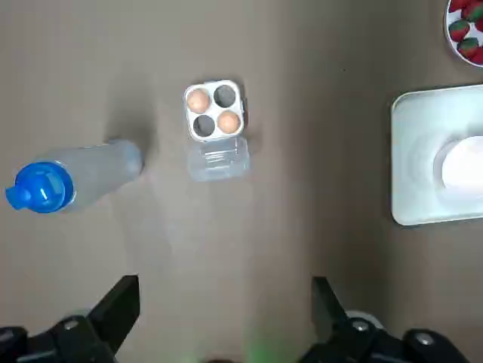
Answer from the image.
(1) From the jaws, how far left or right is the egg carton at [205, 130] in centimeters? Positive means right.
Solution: -6.9
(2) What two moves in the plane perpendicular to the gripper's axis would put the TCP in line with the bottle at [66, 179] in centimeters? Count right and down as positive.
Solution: (-20.8, -3.3)
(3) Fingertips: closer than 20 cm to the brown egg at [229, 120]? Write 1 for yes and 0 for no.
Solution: 0
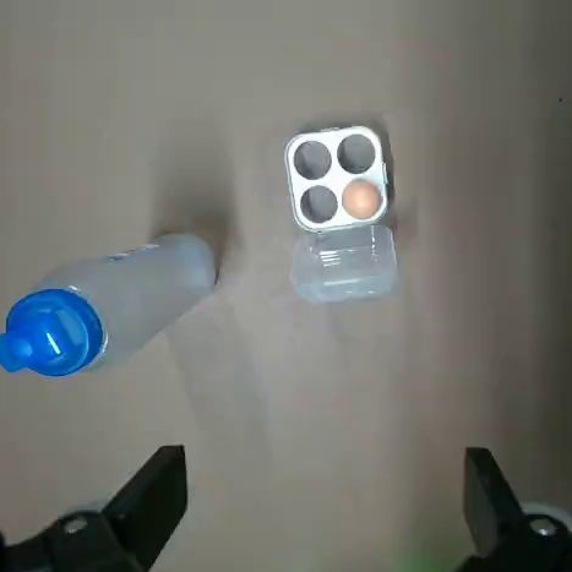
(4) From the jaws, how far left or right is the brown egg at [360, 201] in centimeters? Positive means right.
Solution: 1.0
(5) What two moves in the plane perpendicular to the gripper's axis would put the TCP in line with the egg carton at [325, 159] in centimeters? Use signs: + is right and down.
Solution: (-2.9, -15.6)
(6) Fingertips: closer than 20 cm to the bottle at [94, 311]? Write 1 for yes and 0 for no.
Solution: 0
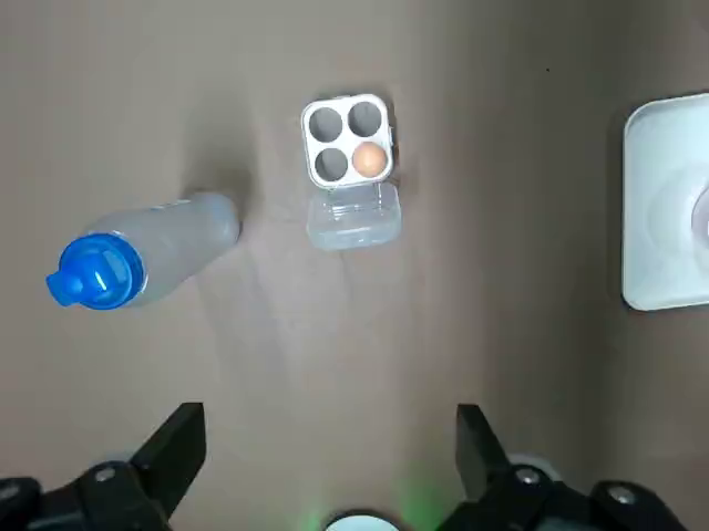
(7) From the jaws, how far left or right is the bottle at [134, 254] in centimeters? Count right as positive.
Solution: -17.3
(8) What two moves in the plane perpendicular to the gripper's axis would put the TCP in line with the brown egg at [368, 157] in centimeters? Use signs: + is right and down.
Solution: (1.6, -13.7)
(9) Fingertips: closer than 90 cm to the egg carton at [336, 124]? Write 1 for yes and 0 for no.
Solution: 1
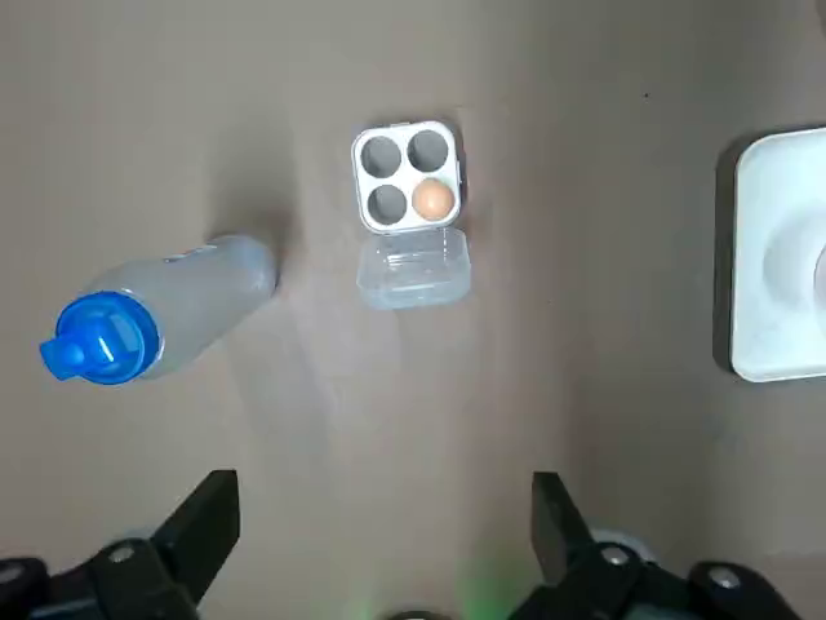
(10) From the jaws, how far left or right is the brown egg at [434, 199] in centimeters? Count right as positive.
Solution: 2.1
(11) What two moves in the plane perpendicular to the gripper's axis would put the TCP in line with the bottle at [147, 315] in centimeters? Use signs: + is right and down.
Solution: (-17.2, -2.9)
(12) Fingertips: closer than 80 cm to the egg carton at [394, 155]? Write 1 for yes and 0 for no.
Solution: 1
